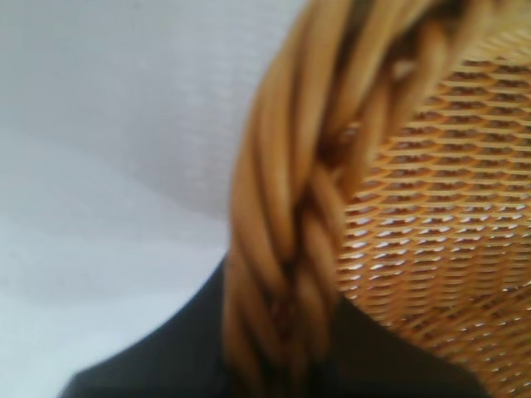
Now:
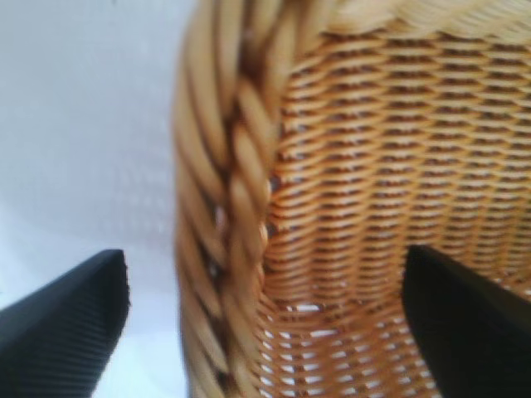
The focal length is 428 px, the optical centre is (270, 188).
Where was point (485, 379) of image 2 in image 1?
on the gripper
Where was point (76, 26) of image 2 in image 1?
[101, 23]
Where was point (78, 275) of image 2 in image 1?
on the gripper
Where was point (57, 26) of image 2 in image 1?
[86, 22]
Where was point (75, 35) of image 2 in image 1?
[100, 30]
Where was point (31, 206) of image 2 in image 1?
[46, 173]
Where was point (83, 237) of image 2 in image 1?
[87, 205]
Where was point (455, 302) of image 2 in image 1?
on the gripper
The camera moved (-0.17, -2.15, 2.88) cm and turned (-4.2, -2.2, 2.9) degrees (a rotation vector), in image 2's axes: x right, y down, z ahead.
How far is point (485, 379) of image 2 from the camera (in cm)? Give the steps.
Match in image 1: it moves with the camera, so can't triangulate
Depth by eye ≈ 8.4 cm
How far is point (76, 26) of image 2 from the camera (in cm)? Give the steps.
Match in image 1: (101, 23)
Lens distortion: small
Without the rotation = (101, 23) rotated by (4.2, 2.2, -2.9) degrees = (106, -3)
Disparity in x = 106 − 76 = 30 px
Pixels from centre = 106 − 270 = -164 px
Depth = (focal length × move right − pixels from centre × move ahead) / disparity = (428 × (-0.17) − (-164) × 2.88) / 30 = (-72.76 − (-472.32)) / 30 = 399.56 / 30 = 13.3 cm
